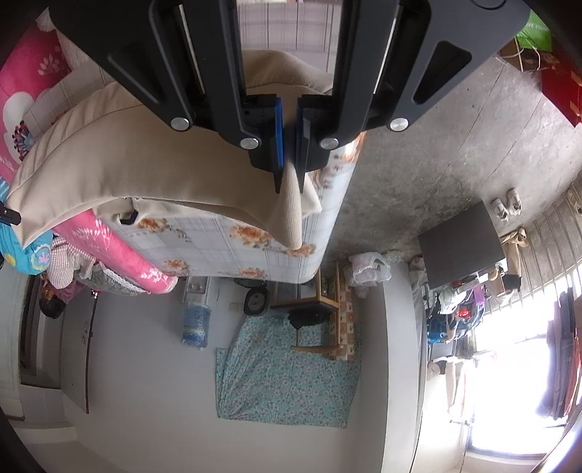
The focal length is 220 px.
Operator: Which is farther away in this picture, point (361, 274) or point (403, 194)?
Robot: Point (361, 274), I'd say.
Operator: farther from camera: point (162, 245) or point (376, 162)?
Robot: Point (376, 162), I'd say.
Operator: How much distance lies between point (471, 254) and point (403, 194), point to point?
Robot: Around 0.579 meters, point to point.
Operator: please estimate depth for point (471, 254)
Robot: Maybe 1.000 meters.
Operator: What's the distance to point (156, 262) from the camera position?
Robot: Approximately 0.689 meters.
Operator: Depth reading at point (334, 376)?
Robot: Maybe 1.816 meters.
